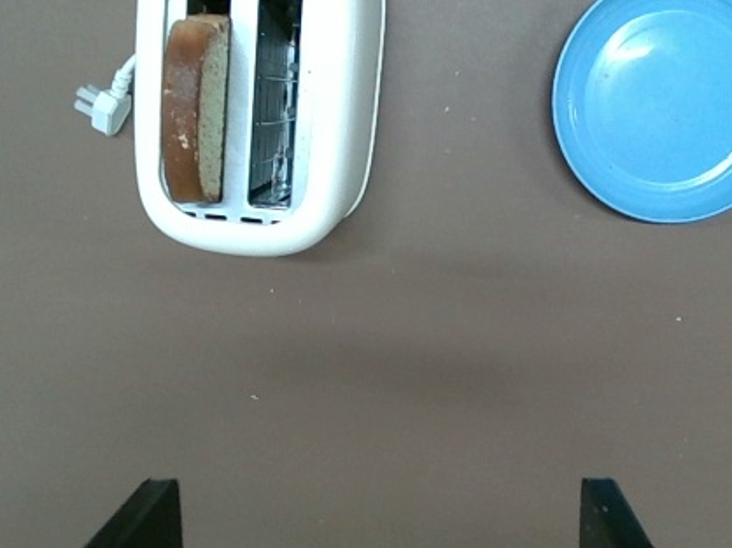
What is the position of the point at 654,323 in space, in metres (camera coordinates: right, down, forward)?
(0.250, 0.043, 0.572)

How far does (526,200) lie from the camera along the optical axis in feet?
1.827

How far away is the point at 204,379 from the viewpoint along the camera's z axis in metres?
0.624

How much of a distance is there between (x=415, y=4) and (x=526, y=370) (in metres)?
0.323

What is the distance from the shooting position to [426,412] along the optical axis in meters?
0.612

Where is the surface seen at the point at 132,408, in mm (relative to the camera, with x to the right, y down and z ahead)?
(-209, 121, 638)

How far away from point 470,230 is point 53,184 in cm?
35.4

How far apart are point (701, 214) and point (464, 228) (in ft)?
0.632

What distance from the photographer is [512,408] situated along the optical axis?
1.981 feet

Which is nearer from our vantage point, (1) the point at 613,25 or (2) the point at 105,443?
(1) the point at 613,25

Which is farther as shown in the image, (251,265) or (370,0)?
(251,265)

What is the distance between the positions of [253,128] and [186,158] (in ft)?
0.202

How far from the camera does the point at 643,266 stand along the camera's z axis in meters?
0.561

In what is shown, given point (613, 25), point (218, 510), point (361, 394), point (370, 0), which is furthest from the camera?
point (218, 510)

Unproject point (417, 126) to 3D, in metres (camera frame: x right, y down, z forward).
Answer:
(0.043, -0.121, 0.551)

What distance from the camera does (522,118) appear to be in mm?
540

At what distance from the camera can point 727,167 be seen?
52.4cm

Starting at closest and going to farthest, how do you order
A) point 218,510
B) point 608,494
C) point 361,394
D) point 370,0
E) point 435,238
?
point 608,494, point 370,0, point 435,238, point 361,394, point 218,510

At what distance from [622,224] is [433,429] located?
24.6cm

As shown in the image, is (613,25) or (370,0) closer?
(370,0)

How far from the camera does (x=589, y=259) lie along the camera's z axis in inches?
22.20

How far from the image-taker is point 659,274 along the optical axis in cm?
56.1
